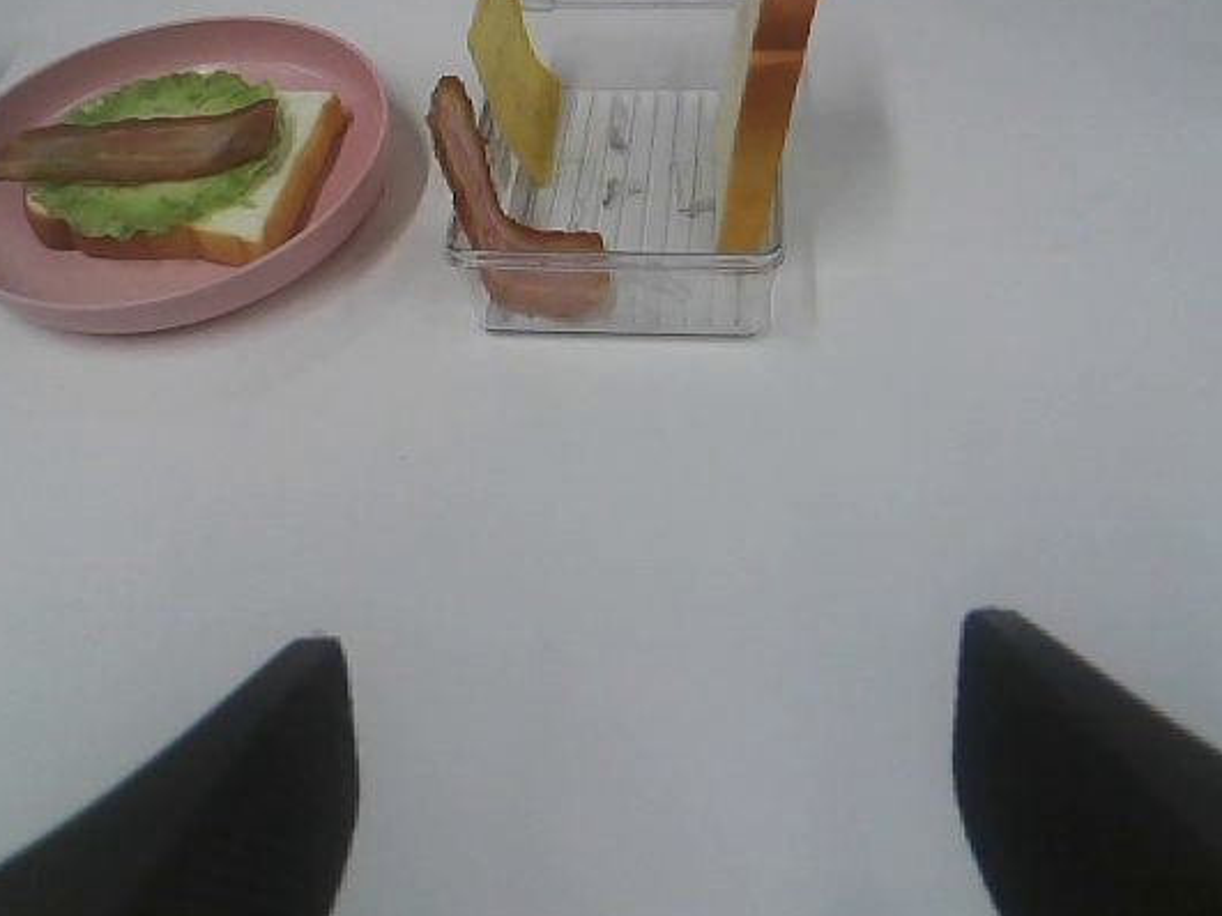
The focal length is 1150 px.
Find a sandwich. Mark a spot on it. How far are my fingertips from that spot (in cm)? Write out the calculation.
Where the fingertips would meet: at (683, 791), depth: about 11.6 cm
Sandwich: at (187, 164), depth: about 51.9 cm
Forward = object depth - fingertip depth = 51.9 - 11.6 = 40.3 cm
Right of the fingertips: about -20.5 cm
Down from the fingertips: about -14.6 cm
Total distance = sqrt(forward^2 + right^2 + down^2) = sqrt(40.3^2 + (-20.5)^2 + (-14.6)^2) = 47.5 cm
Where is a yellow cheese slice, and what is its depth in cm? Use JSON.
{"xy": [525, 90], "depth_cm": 53.8}
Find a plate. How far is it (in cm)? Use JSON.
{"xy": [70, 291], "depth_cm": 50.4}
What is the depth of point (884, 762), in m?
0.354
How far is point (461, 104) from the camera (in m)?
0.454
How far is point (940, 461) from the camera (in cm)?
42.7
